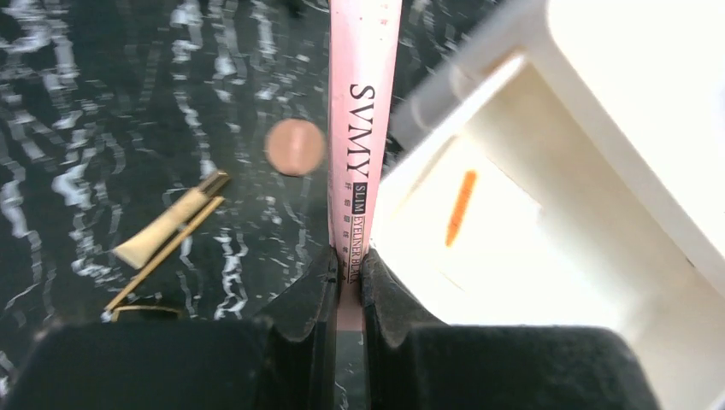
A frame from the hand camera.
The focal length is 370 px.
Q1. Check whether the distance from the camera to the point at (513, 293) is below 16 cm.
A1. No.

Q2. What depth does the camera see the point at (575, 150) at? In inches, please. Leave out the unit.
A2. 10.2

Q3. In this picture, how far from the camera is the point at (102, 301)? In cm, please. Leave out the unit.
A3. 35.9

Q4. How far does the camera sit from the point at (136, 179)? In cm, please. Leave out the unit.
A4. 36.2

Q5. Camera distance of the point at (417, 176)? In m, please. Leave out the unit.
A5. 0.237

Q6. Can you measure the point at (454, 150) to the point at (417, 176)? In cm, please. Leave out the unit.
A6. 2.9

